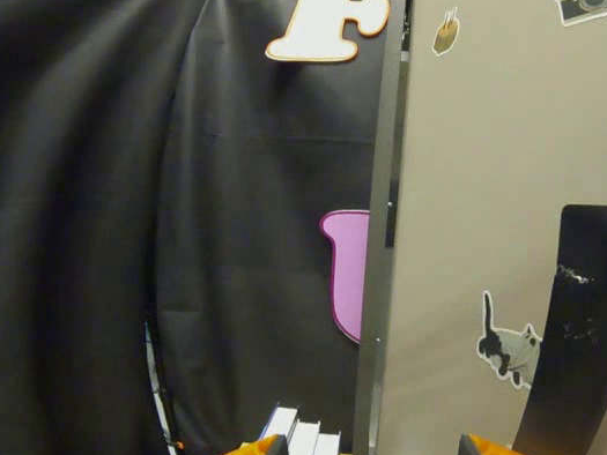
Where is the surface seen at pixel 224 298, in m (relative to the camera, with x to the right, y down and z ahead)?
(-0.148, 0.143, 0.659)

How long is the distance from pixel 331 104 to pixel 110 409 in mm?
703

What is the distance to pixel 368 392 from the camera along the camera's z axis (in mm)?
296

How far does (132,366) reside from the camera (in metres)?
0.559

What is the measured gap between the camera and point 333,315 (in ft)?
2.108

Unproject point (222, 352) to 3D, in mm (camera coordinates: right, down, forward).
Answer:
(-163, 262, 656)

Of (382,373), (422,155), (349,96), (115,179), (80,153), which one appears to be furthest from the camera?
(349,96)

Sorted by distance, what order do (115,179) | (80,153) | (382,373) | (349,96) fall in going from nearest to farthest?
1. (382,373)
2. (80,153)
3. (115,179)
4. (349,96)

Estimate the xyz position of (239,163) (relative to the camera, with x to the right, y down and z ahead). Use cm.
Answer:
(-11.7, -13.3, 65.6)

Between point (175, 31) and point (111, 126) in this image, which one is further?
point (175, 31)

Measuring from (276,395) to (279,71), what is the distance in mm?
704

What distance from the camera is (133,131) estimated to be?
56.7 centimetres

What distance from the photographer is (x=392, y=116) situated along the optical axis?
280 millimetres

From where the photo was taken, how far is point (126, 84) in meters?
0.529

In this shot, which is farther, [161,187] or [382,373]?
[161,187]

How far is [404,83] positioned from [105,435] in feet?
2.268

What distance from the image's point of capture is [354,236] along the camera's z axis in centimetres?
63.4

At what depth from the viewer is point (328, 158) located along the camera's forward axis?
638 millimetres

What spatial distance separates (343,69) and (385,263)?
49.2 centimetres

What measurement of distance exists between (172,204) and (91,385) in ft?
1.228

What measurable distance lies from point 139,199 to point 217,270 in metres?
0.205

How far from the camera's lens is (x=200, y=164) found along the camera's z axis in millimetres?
656

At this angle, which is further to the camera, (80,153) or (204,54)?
(204,54)
